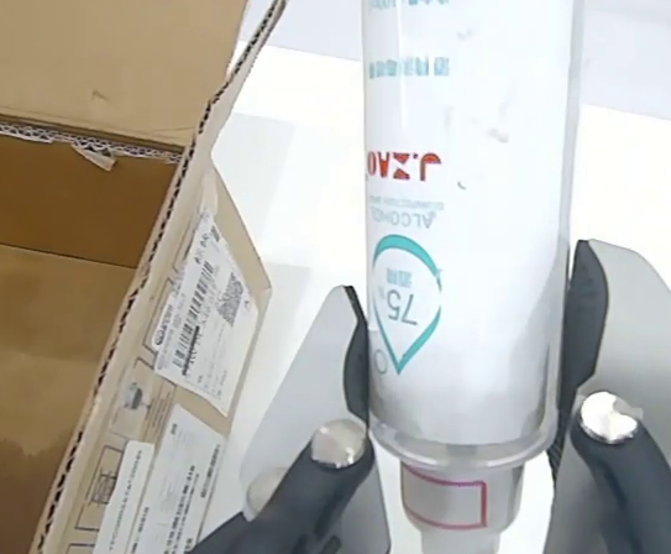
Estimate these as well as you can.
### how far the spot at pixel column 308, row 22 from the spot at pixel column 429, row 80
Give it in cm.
141.2 centimetres.

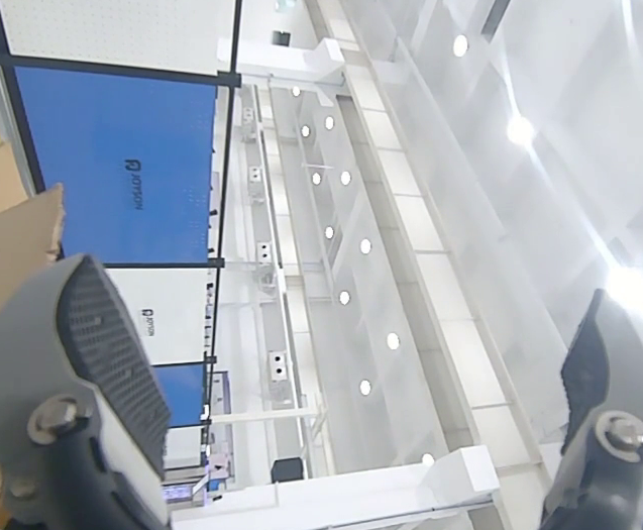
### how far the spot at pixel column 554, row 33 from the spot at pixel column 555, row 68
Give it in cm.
35.7 centimetres.

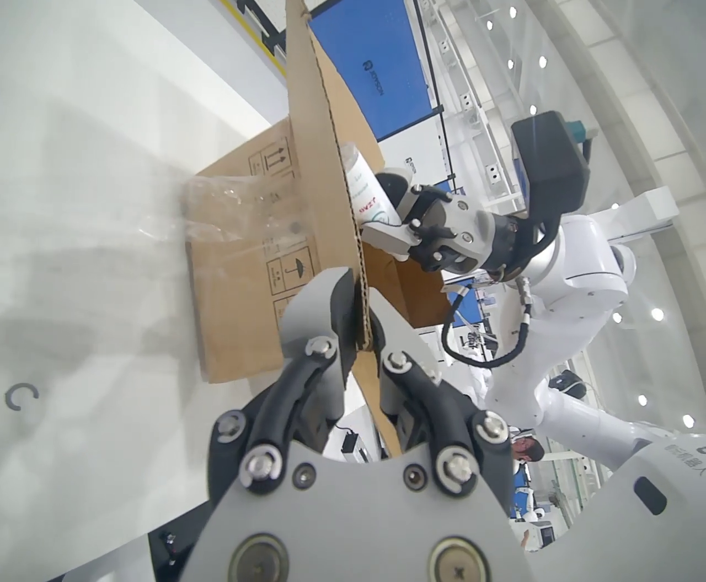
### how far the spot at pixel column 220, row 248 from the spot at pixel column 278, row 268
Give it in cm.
8.1 centimetres.

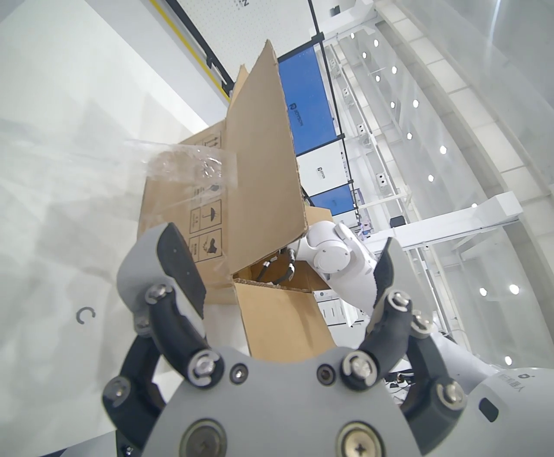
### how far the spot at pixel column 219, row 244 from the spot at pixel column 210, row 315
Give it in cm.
22.8 centimetres.

